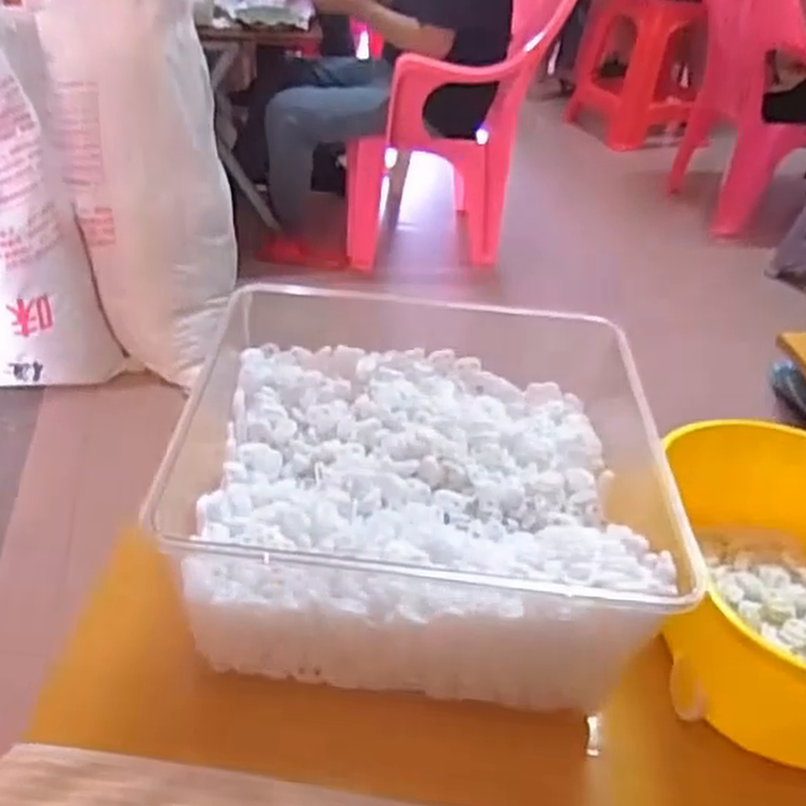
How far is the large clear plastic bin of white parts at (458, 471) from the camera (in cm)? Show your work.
Endpoints: (143, 523), (690, 527)
Physical span ≈ 38.0 cm
Span in the image = √((690 - 143)² + (527 - 523)²) = 547 px
Focal length ≈ 860 px
Distance from the camera = focal length · physical span / span in the image = 860 · 38.0 / 547 = 59.7 cm
